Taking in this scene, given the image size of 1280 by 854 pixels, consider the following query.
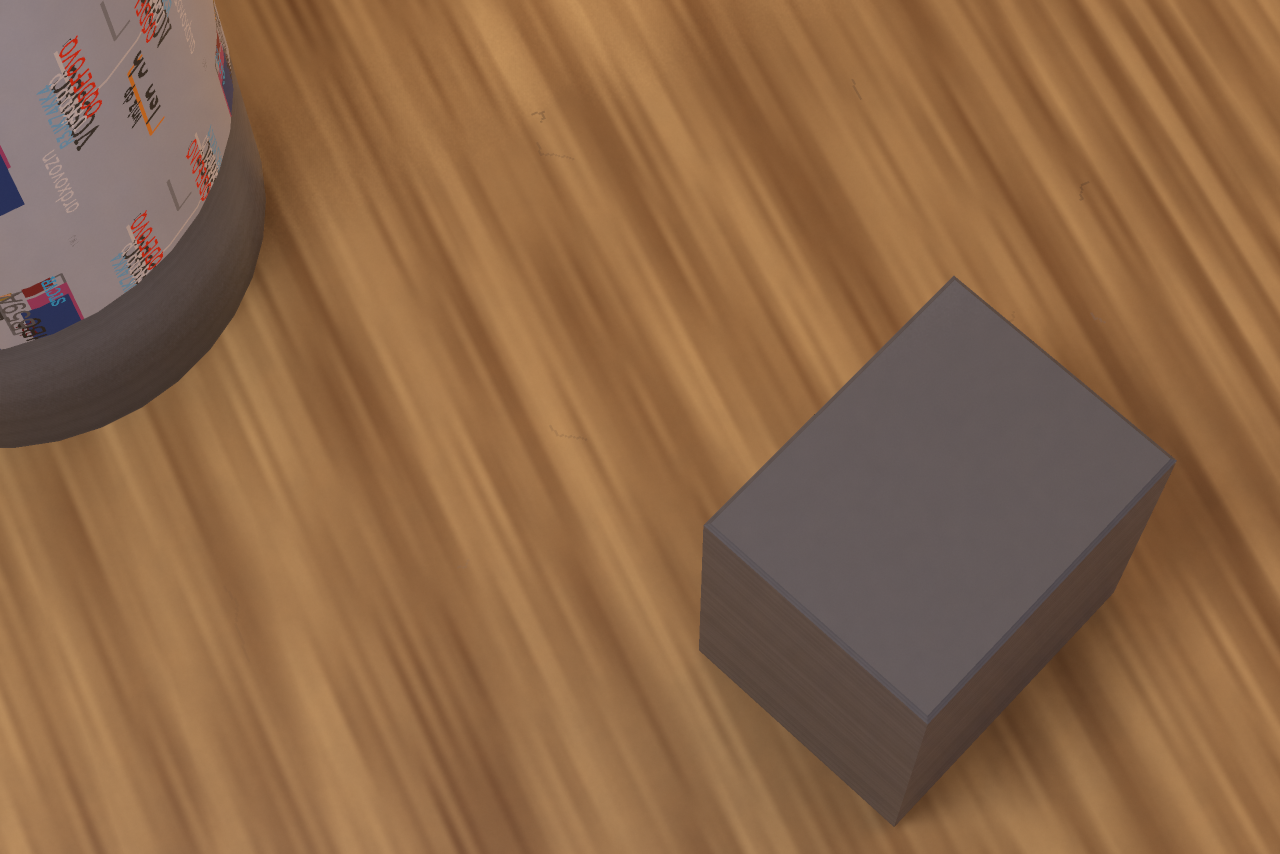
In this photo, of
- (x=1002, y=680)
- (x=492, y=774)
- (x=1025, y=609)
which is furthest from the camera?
(x=492, y=774)

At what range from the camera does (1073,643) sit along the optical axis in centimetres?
45.4

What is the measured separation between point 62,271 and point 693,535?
4.50 inches

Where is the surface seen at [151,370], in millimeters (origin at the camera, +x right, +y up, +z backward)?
(-82, 10, -462)

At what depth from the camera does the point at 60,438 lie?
46.8cm

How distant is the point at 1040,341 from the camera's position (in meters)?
0.474

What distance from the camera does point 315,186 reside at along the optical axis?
48.6 cm

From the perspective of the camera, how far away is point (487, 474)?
466 mm

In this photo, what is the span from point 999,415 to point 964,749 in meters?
0.068

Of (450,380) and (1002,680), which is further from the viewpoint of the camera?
(450,380)

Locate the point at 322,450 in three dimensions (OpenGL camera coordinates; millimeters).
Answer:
(-54, -4, -468)

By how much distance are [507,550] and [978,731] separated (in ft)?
0.275

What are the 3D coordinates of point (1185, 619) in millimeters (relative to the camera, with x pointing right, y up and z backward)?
(90, -32, -455)

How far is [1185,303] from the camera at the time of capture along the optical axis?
0.476 metres

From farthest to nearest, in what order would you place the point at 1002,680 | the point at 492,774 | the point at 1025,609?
the point at 492,774
the point at 1002,680
the point at 1025,609

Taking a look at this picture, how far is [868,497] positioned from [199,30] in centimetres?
12.4

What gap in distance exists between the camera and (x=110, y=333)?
0.442m

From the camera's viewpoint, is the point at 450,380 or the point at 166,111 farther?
the point at 450,380

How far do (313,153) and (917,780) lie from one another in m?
0.159

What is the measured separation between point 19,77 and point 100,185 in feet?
0.125

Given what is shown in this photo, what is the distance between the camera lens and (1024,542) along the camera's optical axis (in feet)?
1.293

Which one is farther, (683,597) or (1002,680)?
(683,597)

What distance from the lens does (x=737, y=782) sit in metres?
0.445
